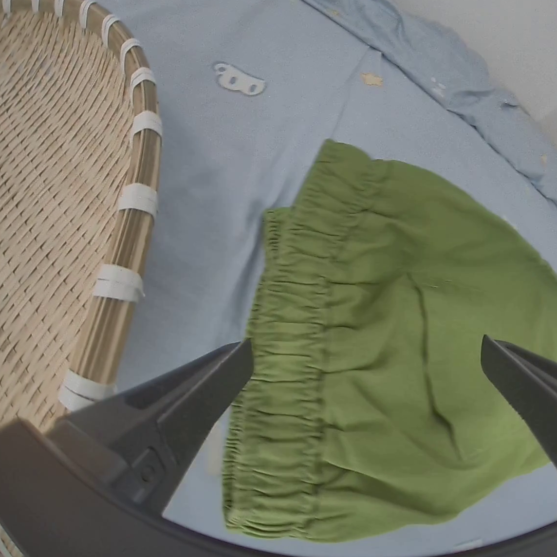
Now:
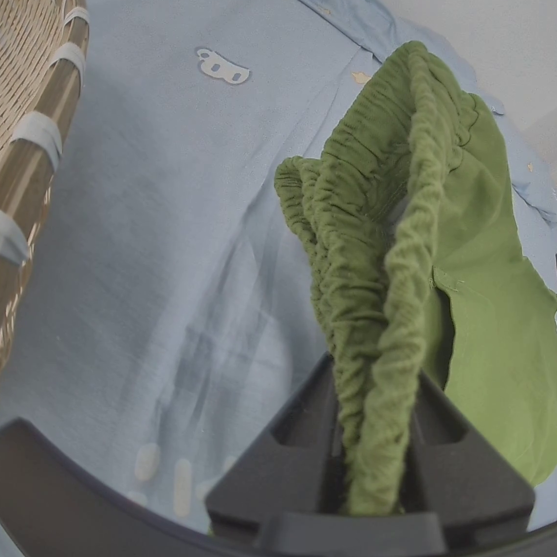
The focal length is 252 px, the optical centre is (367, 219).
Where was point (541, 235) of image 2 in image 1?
[555, 228]
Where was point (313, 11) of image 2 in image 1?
[322, 14]
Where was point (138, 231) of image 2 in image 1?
[176, 234]
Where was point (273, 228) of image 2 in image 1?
hidden
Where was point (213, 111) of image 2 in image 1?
[235, 124]
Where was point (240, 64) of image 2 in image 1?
[256, 75]
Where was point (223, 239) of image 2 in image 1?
[249, 238]
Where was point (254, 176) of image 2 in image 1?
[274, 181]
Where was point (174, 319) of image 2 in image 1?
[210, 307]
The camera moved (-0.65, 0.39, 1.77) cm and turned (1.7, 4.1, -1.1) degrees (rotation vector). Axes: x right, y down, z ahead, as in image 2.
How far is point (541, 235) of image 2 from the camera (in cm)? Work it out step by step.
Same point in image 1: (555, 228)
Lens distortion: too large to triangulate
Estimated depth ≈ 58.2 cm
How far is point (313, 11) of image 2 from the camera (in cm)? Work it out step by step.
Same point in image 1: (322, 14)
Lens distortion: too large to triangulate
Estimated depth ≈ 33.9 cm
